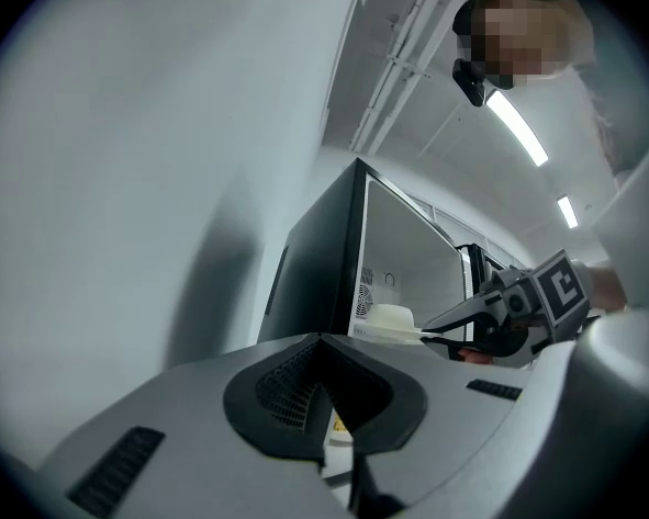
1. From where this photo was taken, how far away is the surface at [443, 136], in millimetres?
About 1788 millimetres.
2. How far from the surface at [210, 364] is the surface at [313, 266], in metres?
About 0.183 metres.
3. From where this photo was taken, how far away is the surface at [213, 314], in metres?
About 0.252 metres.
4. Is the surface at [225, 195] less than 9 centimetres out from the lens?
No.
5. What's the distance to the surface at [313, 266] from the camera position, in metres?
About 0.236 metres.
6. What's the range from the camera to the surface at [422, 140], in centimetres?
About 193.4 centimetres.
